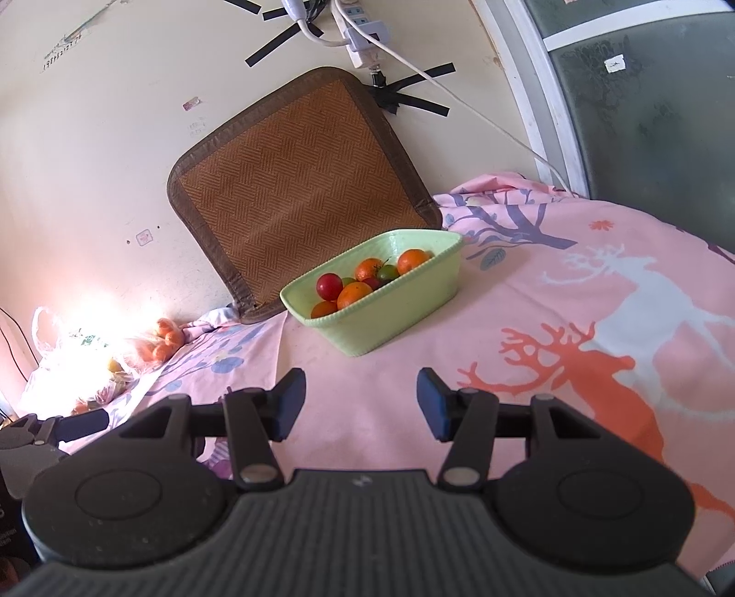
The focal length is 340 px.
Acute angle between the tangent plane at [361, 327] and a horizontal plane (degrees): 72
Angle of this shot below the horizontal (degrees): 24
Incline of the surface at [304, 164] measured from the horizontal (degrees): 88
